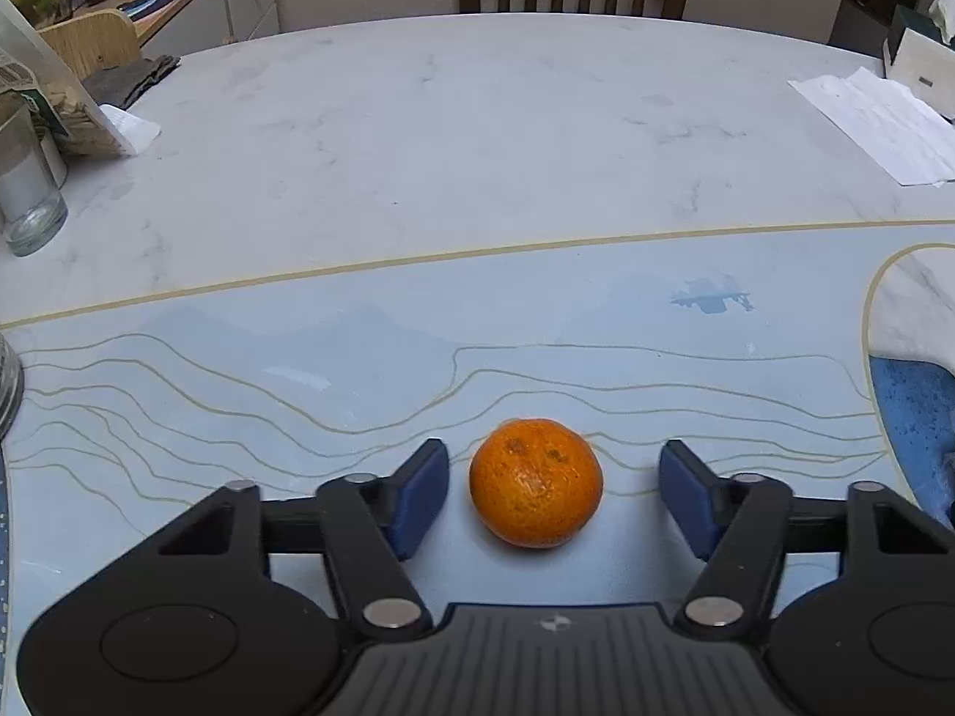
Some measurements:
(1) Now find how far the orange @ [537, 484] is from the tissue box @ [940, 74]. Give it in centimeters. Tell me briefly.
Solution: Estimated: 54.4 centimetres.
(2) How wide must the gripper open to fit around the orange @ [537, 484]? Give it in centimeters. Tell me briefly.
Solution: 3.5 centimetres
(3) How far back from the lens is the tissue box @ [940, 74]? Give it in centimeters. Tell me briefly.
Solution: Approximately 40.0 centimetres.
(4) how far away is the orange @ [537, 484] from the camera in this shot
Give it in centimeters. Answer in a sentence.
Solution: The camera is 13.7 centimetres from the orange @ [537, 484].
